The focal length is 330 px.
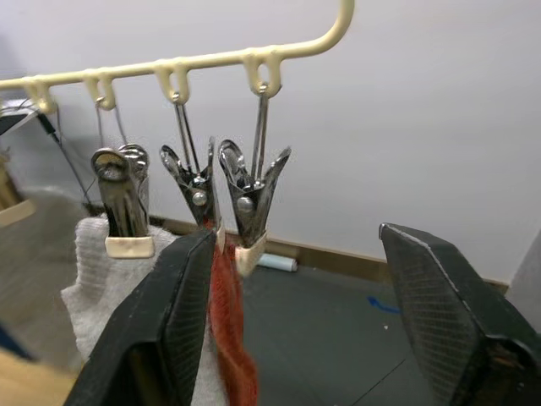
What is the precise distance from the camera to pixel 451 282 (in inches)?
2.68

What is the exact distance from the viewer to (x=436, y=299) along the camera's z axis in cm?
7.2

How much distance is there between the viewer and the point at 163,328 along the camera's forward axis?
6.1cm

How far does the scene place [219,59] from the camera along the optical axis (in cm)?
18.1

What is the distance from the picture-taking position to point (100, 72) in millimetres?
211

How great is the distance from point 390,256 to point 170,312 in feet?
0.220

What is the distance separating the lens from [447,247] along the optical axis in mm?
77

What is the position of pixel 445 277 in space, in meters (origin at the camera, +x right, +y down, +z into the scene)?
(0.037, 0.016, 0.069)

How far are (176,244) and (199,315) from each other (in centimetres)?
2.0

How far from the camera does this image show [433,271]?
2.88 inches

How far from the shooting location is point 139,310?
64 mm

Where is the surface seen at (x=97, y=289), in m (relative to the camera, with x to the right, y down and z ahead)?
(-0.091, 0.046, 0.172)

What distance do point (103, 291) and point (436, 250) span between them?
0.162 m

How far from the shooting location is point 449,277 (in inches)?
2.72

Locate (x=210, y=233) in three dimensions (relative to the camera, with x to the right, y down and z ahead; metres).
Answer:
(-0.018, 0.009, 0.098)
